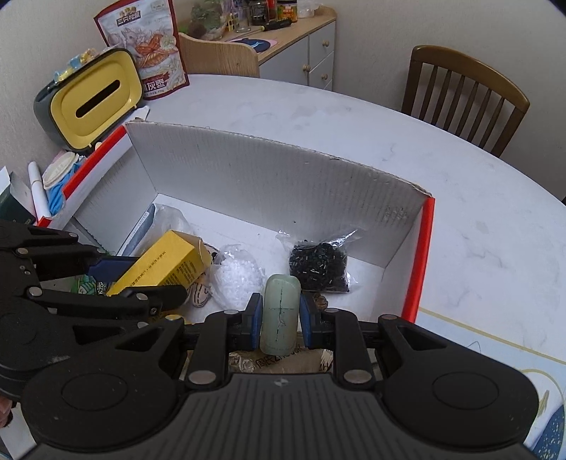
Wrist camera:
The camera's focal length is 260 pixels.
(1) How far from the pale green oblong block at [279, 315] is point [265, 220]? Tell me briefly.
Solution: Roughly 13 cm in a straight line.
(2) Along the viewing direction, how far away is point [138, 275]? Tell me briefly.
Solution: Approximately 16 cm.
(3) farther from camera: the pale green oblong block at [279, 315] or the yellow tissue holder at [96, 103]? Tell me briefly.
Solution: The yellow tissue holder.
